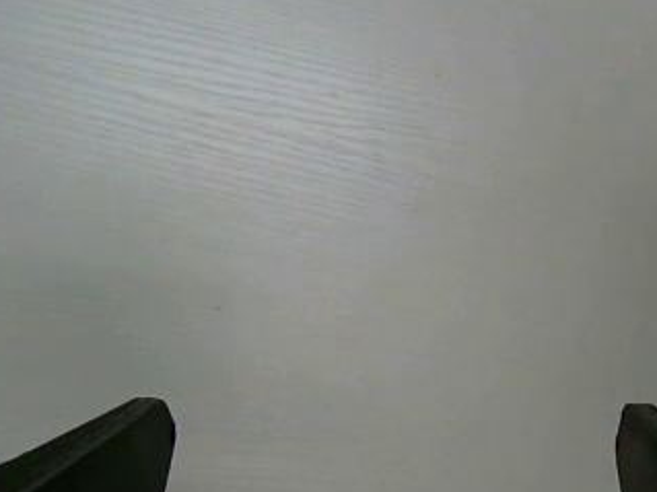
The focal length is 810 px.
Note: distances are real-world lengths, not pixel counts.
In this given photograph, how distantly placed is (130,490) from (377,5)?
13.60 inches

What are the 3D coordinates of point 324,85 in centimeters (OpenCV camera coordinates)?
(-0.1, -8.1, 42.4)

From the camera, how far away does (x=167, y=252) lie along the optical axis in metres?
0.402

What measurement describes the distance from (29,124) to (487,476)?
0.294m

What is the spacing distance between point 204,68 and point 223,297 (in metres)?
0.111

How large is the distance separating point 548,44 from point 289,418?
0.252m

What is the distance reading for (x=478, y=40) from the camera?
1.466 feet

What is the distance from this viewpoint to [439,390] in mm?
436

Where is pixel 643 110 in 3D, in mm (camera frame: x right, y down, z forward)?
(187, -81, 473)

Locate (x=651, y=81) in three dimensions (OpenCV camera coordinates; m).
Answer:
(0.192, -0.098, 0.475)

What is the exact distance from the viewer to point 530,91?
454 mm

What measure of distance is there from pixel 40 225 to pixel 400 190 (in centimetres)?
17.6

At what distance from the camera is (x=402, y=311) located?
1.416 ft

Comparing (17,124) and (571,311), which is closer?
(17,124)

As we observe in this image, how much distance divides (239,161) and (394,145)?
8.1 cm

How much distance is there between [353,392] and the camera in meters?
0.424

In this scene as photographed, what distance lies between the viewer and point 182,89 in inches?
16.01

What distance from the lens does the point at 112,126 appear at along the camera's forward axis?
1.307ft

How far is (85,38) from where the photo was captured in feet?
1.303
